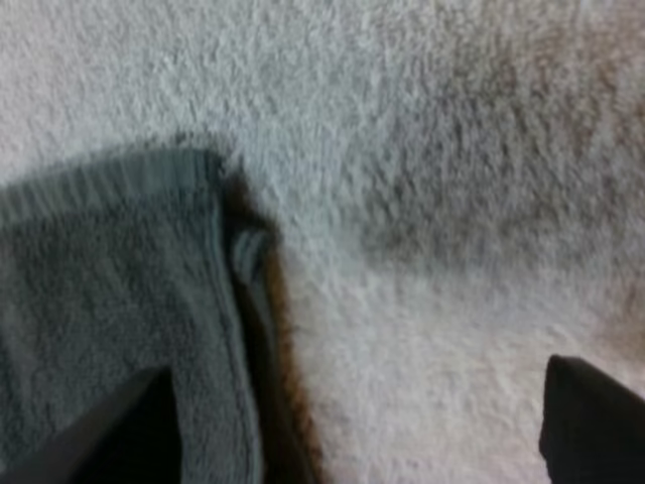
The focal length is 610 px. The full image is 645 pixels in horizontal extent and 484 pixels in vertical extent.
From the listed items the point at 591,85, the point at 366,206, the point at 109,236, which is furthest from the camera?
the point at 109,236

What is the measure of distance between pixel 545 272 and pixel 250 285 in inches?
3.35

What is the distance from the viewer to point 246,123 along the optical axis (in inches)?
6.90

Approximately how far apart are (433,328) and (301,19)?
3.42 inches

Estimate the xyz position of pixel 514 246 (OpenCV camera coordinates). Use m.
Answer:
(0.044, -0.001, 0.146)

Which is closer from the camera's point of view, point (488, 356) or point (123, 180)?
point (488, 356)

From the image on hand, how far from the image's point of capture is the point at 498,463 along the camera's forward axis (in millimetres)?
163

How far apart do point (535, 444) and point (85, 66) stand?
17.7 centimetres

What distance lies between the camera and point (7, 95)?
0.740 ft

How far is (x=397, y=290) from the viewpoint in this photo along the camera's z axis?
0.540 ft

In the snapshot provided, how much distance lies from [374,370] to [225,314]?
0.050 m

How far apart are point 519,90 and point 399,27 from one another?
3.2 cm

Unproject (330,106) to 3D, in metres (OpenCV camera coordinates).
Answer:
(0.000, -0.038, 0.160)

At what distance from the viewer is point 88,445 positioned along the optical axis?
0.264 feet

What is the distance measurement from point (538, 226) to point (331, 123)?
5.9 cm

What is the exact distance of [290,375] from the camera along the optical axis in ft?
0.632

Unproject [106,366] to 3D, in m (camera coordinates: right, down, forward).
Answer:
(-0.084, 0.043, 0.231)

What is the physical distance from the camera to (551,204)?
139 millimetres

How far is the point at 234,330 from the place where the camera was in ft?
0.624

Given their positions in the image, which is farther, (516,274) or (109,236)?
(109,236)

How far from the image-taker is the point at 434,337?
16.3 cm

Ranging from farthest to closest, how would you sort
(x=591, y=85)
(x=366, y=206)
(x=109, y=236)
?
1. (x=109, y=236)
2. (x=366, y=206)
3. (x=591, y=85)

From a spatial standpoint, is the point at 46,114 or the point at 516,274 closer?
the point at 516,274
